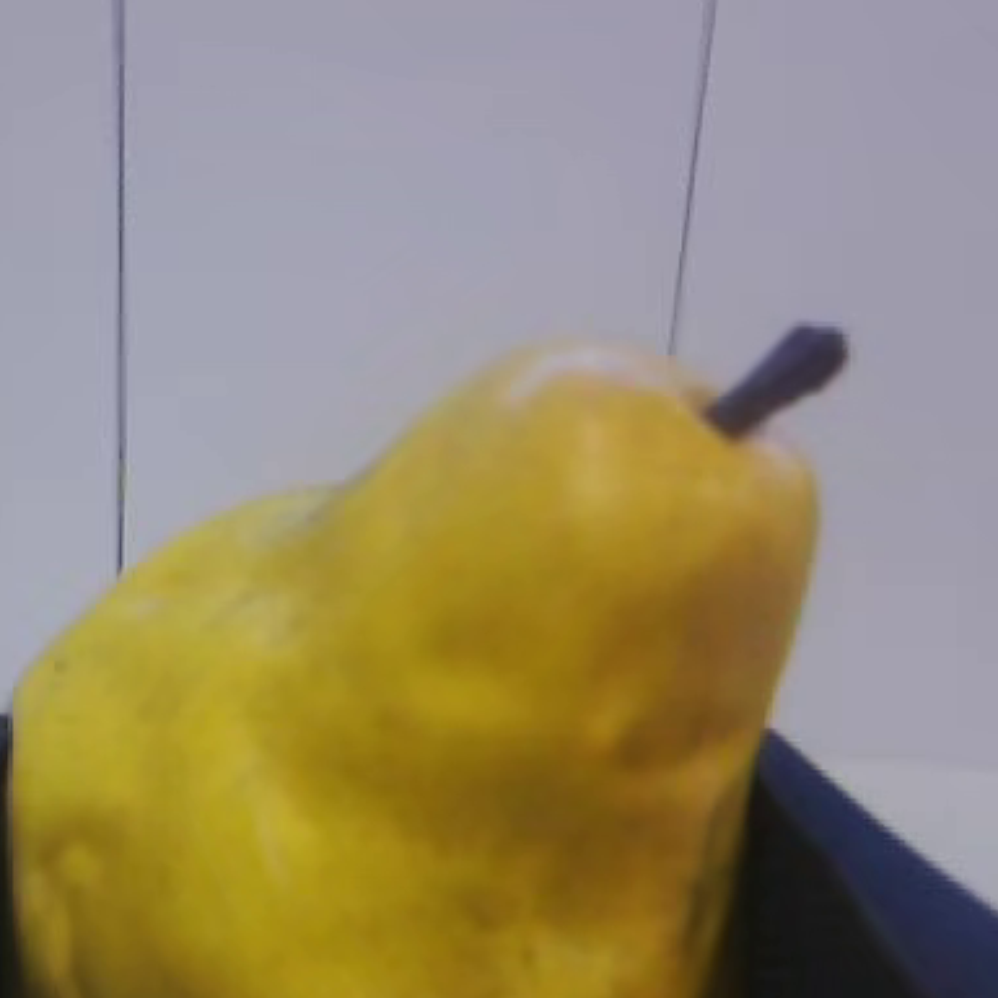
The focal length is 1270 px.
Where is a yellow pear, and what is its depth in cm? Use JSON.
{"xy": [382, 768], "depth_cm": 8.6}
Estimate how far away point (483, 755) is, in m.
0.084
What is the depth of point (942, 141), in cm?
84.1
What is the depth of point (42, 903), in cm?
9.6
